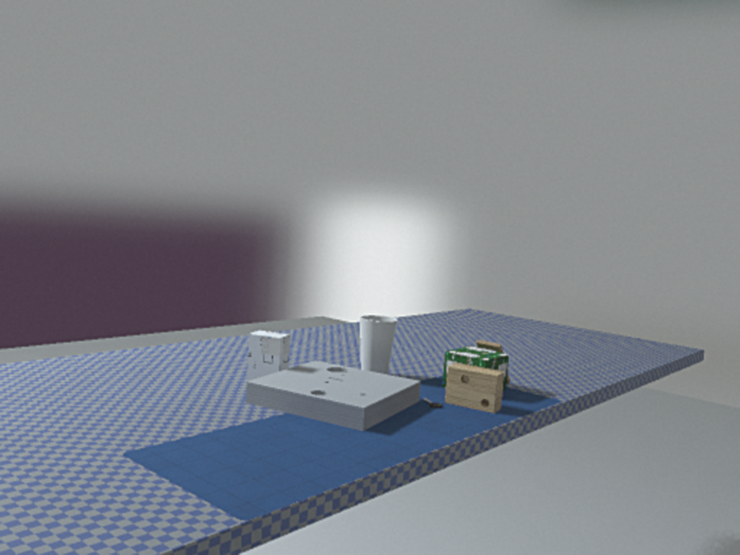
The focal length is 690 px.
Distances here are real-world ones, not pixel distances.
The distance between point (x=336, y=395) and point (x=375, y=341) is 24.0 cm.
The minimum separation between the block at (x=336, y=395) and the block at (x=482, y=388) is 4.1 cm.
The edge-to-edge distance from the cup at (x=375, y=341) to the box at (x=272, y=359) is 14.3 cm.
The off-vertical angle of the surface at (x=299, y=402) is 1°.
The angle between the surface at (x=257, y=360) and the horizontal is 90°.
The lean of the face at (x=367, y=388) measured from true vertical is 90°.
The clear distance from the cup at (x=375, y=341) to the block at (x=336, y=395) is 6.9 cm.
